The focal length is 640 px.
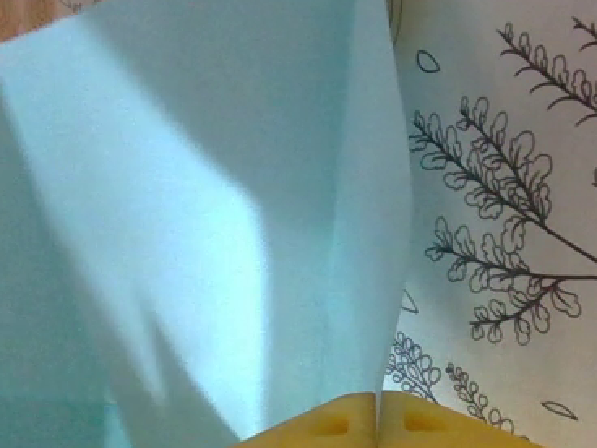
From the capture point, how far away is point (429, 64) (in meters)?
0.089

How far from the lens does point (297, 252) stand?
120 mm

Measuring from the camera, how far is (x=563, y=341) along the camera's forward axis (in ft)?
0.261

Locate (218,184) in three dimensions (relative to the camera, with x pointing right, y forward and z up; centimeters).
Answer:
(-1.6, 13.1, 0.8)

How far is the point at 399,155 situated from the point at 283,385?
5.9cm

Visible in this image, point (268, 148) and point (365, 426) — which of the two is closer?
point (365, 426)

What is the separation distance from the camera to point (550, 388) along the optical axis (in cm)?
8.2

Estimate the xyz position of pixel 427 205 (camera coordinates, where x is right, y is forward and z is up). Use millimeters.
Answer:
(19, 94, 3)

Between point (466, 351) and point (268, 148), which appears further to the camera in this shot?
point (268, 148)

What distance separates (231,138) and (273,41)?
0.074 feet

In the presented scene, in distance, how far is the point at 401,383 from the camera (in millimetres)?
105

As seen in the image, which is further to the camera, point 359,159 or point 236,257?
point 236,257

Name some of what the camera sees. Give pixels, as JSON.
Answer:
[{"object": "paper", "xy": [171, 202]}]

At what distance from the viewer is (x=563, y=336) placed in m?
0.079

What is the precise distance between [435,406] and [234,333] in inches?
2.51

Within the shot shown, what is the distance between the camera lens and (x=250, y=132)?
121 mm

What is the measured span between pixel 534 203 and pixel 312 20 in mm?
49

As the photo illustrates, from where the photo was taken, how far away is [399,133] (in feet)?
0.307
